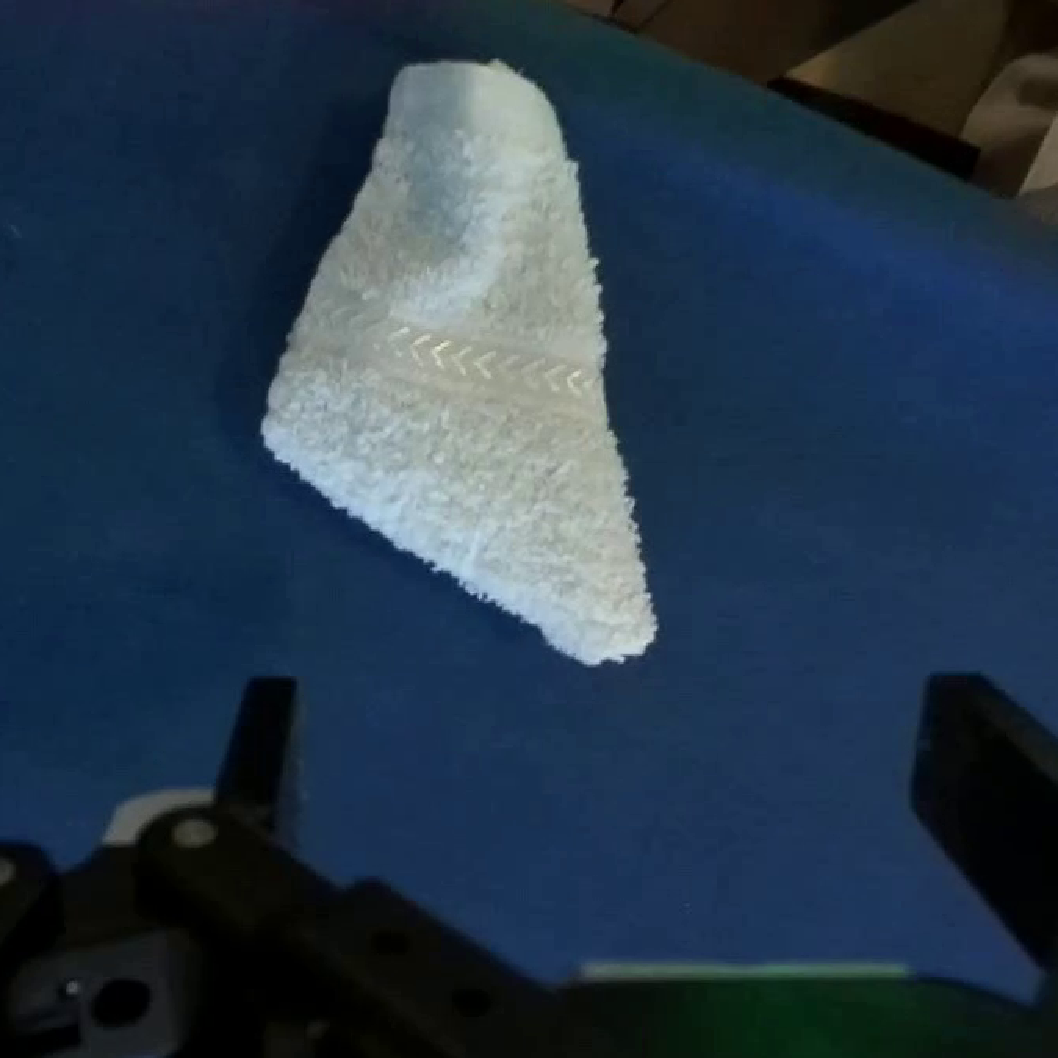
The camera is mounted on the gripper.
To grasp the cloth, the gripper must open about 9.5 cm.
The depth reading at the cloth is 31.2 cm.
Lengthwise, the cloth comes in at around 13.4 cm.
